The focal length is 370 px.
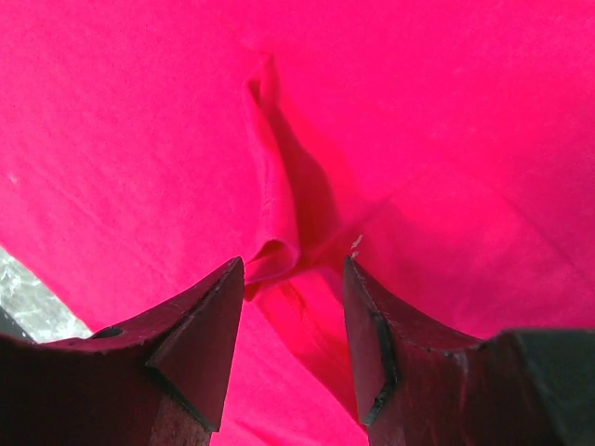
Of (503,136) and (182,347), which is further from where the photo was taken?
(503,136)

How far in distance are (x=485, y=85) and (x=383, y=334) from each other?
106 millimetres

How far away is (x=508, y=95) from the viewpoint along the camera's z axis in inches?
5.20

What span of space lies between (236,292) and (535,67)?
13.2cm

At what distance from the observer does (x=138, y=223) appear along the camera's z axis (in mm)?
238

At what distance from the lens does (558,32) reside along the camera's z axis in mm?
120

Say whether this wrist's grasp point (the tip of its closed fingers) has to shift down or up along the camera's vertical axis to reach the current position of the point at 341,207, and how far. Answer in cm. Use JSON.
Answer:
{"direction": "up", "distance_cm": 2.5}

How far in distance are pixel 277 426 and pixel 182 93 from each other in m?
0.235

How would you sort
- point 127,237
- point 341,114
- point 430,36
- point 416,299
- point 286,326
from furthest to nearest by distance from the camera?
point 127,237 > point 286,326 > point 416,299 > point 341,114 > point 430,36

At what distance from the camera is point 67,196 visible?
0.256 meters

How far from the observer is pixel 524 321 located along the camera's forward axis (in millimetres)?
165

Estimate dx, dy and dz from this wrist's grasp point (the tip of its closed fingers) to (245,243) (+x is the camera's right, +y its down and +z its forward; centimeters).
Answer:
(-2.8, -0.5, 6.0)

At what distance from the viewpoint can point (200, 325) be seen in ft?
0.295

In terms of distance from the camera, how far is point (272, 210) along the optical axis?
0.176 metres

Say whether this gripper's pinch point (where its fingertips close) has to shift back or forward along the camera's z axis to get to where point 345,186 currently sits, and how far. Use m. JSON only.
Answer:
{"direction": "forward", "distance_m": 0.021}

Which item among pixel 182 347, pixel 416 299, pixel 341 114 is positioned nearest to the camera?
pixel 182 347

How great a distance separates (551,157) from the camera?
13.5cm

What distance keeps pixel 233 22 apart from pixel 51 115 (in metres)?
0.149

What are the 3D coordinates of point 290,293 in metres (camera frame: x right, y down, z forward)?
(-0.008, 0.040, 0.205)

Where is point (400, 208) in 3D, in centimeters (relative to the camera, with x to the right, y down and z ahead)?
(4.3, -0.6, 16.5)

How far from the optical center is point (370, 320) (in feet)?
0.282

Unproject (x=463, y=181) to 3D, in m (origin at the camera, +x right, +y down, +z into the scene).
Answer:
(0.065, -0.016, 0.150)

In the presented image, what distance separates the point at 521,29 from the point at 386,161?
0.213ft

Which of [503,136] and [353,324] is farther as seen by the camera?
[503,136]

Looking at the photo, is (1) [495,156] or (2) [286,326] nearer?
(1) [495,156]

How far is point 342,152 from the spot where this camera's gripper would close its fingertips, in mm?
55

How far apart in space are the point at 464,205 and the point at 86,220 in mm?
245
